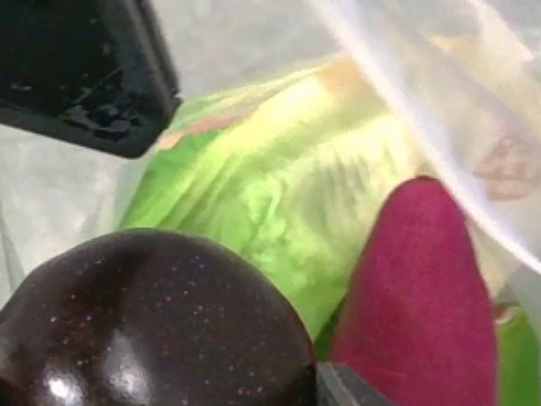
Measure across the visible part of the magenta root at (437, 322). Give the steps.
True size ≈ 3.5 cm
Edges: (336, 324), (494, 321)
Size in the image = √((494 − 336)² + (324 − 321)²) = 158 px
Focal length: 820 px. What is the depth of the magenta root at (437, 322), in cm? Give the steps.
Depth = focal length × true size / size in the image = 820 × 3.5 / 158 = 18.2 cm
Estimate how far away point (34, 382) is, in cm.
12.8
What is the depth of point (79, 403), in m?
0.125
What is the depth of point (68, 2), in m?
0.115
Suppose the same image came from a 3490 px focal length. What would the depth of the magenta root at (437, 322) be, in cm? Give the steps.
Depth = focal length × true size / size in the image = 3490 × 3.5 / 158 = 77.3 cm
